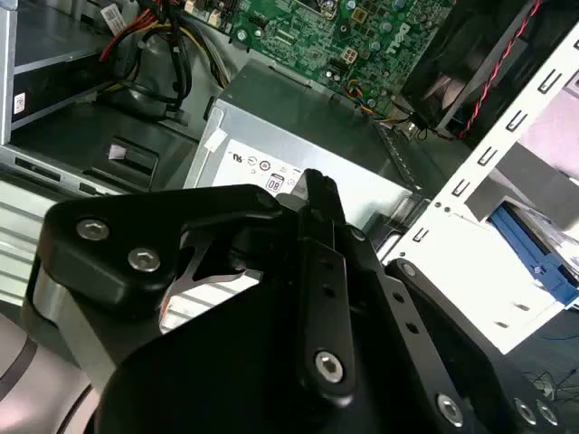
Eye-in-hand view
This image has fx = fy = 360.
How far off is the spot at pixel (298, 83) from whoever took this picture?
0.332 m
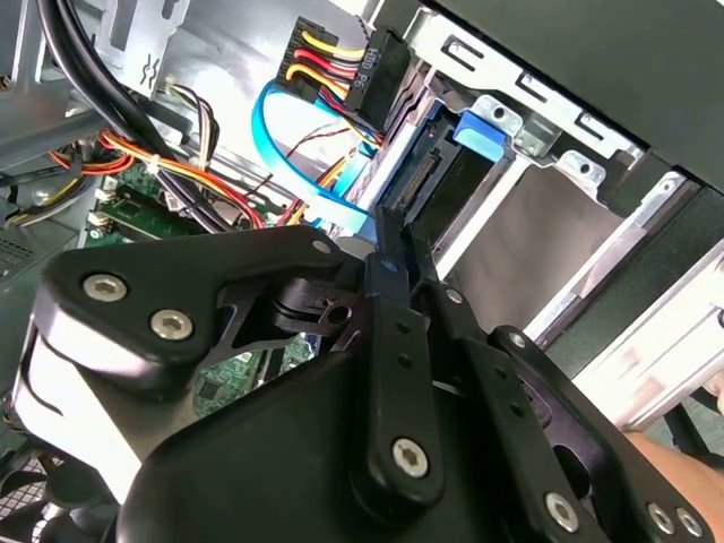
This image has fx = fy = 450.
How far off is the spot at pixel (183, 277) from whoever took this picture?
0.081 m
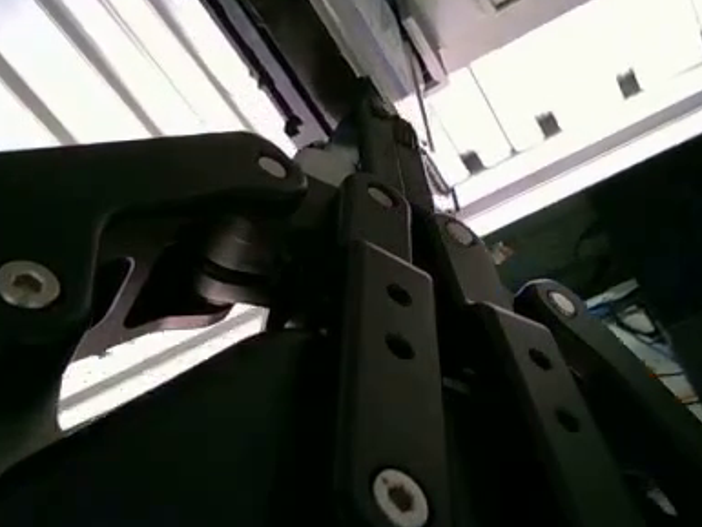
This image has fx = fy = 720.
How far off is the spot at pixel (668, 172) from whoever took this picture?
1.286 m
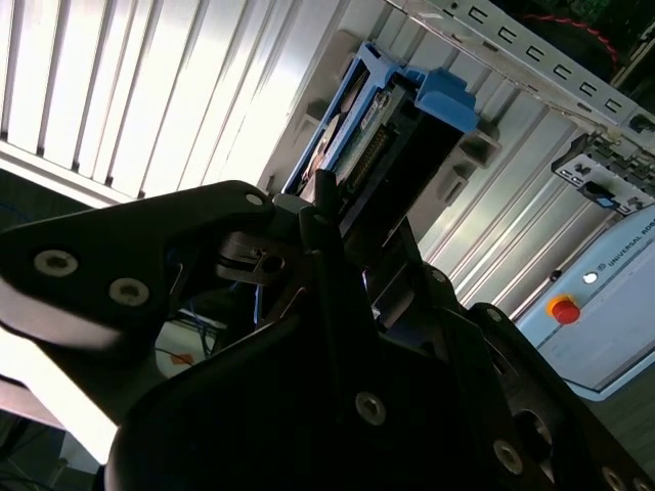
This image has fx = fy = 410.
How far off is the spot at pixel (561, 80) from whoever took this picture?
0.253 m
